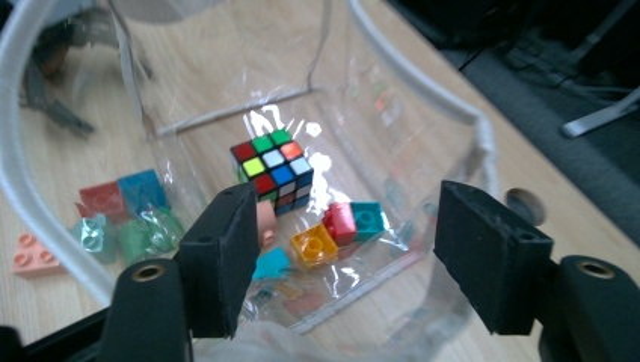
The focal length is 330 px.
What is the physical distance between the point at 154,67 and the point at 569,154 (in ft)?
5.236

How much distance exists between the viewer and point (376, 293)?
297mm

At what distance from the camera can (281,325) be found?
0.268 m

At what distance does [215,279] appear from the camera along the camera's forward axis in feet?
0.220

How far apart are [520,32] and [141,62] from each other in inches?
61.45

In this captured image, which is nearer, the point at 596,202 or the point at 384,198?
the point at 384,198

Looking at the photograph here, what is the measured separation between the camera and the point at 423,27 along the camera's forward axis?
1635mm

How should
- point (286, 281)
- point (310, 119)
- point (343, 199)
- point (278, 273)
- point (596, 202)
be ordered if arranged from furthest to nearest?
point (596, 202) → point (310, 119) → point (343, 199) → point (286, 281) → point (278, 273)

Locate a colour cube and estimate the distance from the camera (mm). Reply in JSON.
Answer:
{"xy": [272, 168], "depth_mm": 281}

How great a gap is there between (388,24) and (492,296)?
0.535 metres

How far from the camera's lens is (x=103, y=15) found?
1.108ft

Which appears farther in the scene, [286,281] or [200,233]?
[286,281]

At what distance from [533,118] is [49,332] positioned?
172.9 cm

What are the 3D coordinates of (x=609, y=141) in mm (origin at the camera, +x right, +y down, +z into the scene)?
(1298, -179, 1463)

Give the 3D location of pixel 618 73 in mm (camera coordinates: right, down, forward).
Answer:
(1521, -550, 1666)

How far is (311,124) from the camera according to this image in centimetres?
39.0

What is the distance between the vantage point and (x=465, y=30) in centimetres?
153.8

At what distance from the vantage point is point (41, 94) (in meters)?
0.298
